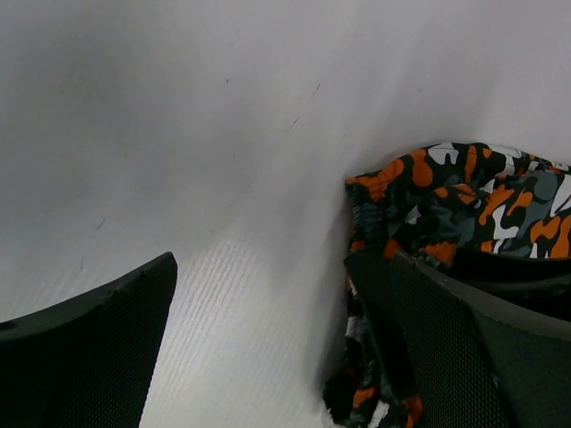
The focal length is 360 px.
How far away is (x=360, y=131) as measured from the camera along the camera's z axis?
0.791 feet

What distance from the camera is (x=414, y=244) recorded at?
0.751ft

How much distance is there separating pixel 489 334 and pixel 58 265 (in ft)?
0.568

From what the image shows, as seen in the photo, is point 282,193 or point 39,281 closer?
point 39,281

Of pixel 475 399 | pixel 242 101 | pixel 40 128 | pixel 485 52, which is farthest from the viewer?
pixel 485 52

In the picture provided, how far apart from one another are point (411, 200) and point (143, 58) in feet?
0.581

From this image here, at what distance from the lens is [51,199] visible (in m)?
0.165

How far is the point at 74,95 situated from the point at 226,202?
3.41 inches

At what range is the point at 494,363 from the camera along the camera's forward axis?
0.256 feet

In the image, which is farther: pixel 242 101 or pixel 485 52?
pixel 485 52

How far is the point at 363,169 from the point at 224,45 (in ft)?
0.377

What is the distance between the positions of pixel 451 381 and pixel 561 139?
1.168ft

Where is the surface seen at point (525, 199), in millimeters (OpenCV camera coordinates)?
(201, -12, 305)

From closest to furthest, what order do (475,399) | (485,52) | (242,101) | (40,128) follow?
(475,399)
(40,128)
(242,101)
(485,52)

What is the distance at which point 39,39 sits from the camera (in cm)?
15.7

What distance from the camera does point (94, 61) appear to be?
0.166 metres

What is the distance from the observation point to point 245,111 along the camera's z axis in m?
0.203

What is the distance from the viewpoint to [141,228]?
0.184 meters

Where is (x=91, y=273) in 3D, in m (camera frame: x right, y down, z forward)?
(-0.092, 0.028, 0.176)

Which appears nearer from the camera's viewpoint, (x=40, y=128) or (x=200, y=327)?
(x=40, y=128)

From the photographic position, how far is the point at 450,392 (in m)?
0.099

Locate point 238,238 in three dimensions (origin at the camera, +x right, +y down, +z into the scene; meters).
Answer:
(-0.026, 0.014, 0.209)

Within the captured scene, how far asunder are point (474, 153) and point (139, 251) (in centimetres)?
23.9
